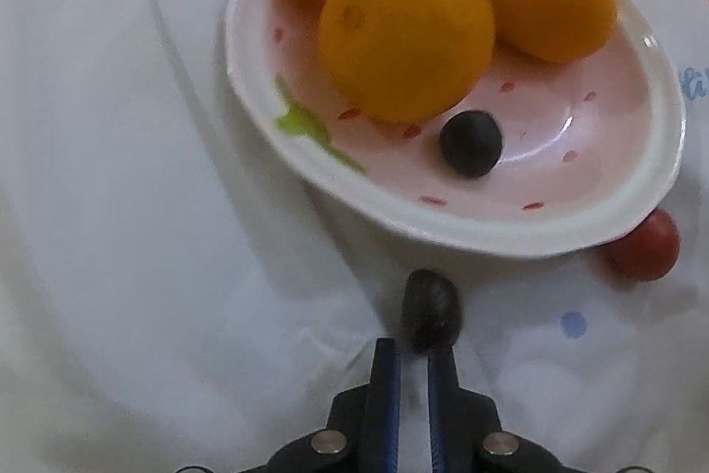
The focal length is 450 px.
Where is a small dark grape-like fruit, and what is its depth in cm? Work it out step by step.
Location: (432, 316)
Edge pixels: (401, 312), (461, 312)
Apparent size = 461 - 401 = 60 px
True size ≈ 1.8 cm
Distance from the camera = focal length × true size / apparent size = 450 × 1.8 / 60 = 13.5 cm
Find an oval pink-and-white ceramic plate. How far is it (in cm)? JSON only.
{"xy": [640, 185], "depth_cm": 15.5}
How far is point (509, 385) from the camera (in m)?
0.138
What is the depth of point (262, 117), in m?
0.131
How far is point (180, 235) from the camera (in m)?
0.129
